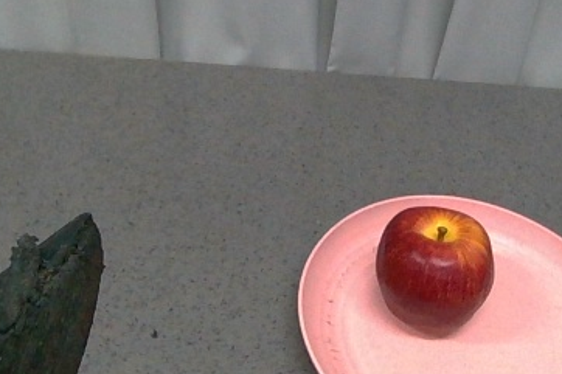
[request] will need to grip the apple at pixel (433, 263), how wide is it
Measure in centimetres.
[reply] 7.5cm.
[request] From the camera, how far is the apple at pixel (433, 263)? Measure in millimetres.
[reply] 392mm.
